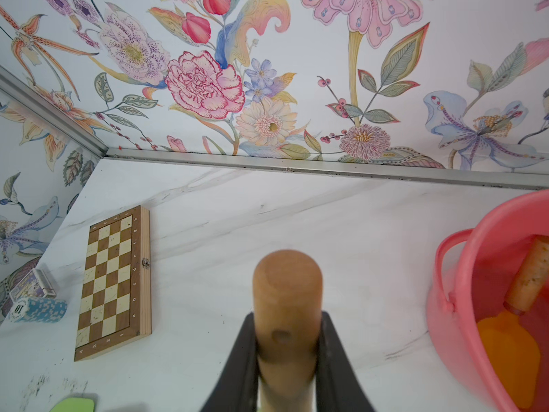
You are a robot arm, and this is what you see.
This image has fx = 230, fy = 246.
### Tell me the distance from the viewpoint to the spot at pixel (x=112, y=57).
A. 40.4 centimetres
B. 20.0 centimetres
A

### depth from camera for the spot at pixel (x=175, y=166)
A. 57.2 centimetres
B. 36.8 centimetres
A

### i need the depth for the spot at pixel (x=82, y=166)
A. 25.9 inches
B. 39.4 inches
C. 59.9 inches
A

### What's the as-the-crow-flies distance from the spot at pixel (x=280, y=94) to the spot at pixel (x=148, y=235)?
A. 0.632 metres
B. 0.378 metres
B

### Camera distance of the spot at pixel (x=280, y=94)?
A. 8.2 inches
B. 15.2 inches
B

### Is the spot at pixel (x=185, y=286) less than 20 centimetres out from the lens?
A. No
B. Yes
A

